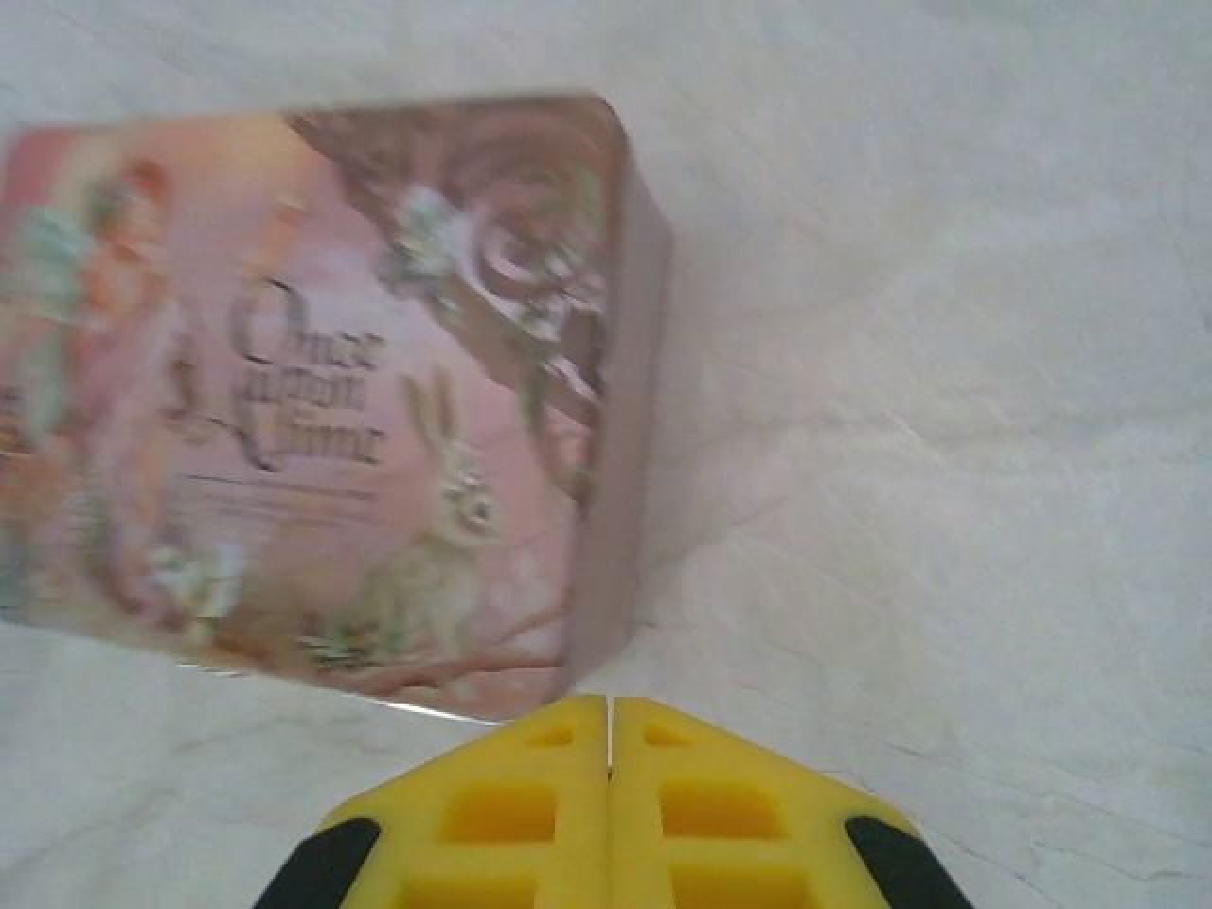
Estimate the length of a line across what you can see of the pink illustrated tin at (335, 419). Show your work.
Real size ≈ 17.7 cm
Endpoints: (335, 110), (335, 688)
Apparent size = 688 - 110 = 578 px
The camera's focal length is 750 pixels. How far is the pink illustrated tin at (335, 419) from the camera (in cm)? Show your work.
Distance = focal length · real size / apparent size = 750 · 17.7 / 578 = 23.0 cm
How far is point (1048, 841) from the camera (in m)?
0.23
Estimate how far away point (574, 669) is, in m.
0.21
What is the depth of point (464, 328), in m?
0.21
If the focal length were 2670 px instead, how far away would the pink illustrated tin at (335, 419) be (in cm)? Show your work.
Distance = focal length · real size / apparent size = 2670 · 17.7 / 578 = 81.8 cm
